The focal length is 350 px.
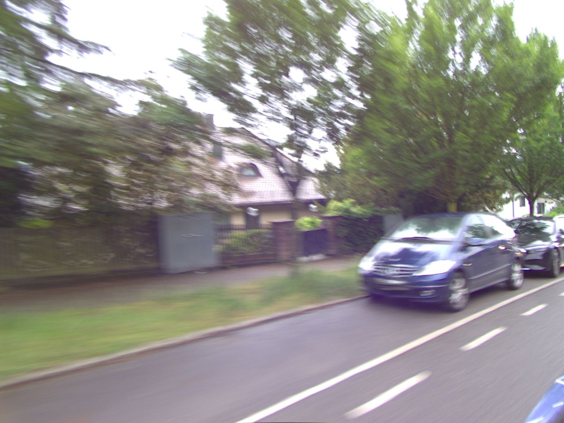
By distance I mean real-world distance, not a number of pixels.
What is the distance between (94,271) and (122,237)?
944mm

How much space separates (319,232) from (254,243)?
274 cm

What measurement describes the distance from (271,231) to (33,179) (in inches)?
247

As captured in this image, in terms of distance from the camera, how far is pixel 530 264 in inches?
329

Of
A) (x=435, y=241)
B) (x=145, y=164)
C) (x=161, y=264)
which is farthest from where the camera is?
(x=161, y=264)

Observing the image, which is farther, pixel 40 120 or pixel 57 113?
pixel 40 120

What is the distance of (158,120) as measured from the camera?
602 cm

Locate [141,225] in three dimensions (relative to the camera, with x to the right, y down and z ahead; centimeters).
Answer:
(-349, 33, 880)

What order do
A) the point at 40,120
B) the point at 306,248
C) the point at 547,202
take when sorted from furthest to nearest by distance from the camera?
the point at 547,202 > the point at 306,248 > the point at 40,120

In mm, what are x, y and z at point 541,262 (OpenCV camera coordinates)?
(6189, 1159, 8269)

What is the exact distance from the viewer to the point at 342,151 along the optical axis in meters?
17.4

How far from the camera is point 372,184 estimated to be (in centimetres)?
1453

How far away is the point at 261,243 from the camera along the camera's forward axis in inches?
508

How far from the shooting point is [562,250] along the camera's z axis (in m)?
8.43

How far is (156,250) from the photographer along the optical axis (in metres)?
8.95

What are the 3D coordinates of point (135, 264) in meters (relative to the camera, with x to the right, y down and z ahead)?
(-3.58, 1.25, 8.61)

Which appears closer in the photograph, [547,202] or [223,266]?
[223,266]

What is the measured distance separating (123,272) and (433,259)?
681 cm

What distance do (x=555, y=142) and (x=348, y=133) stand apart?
35.2 ft

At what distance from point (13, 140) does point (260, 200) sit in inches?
469

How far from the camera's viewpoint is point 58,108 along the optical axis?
661cm

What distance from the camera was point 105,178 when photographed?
8246 mm
